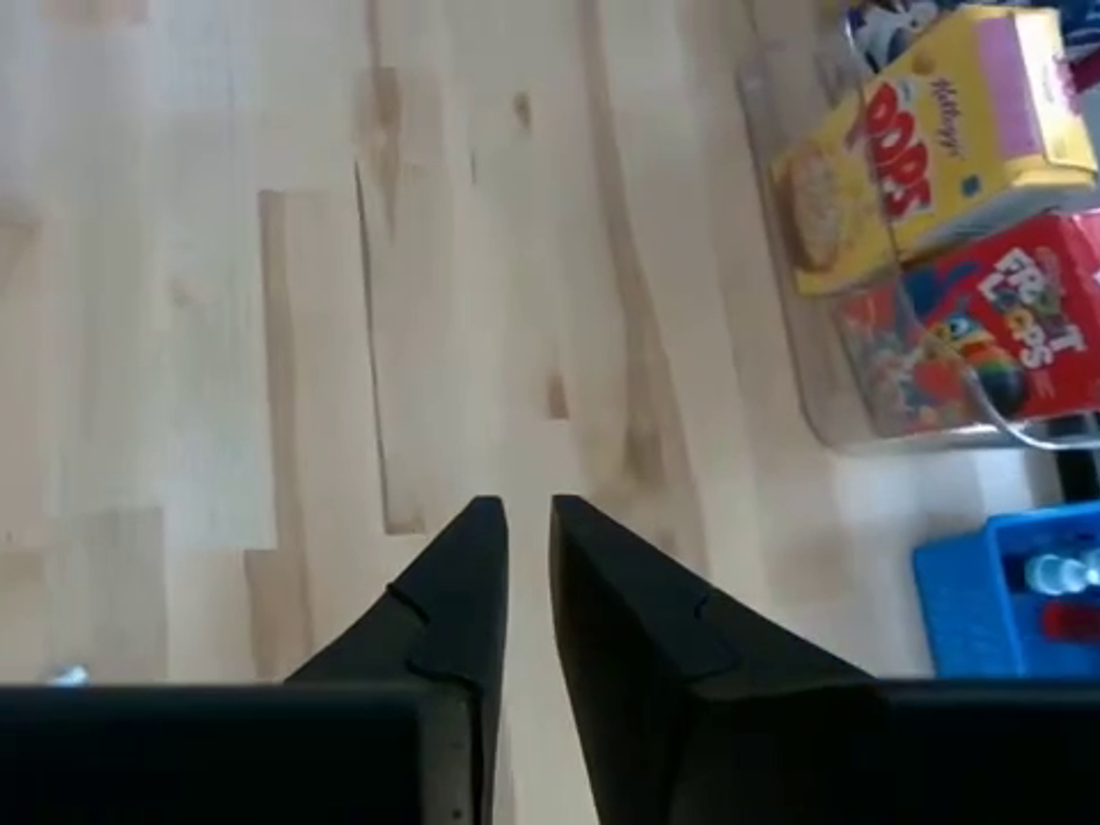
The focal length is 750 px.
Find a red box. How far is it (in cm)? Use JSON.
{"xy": [1057, 305], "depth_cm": 27.3}
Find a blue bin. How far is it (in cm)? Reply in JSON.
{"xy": [981, 619], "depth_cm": 32.8}
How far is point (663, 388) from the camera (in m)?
0.357
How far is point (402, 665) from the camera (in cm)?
6.1
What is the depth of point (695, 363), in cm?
36.3
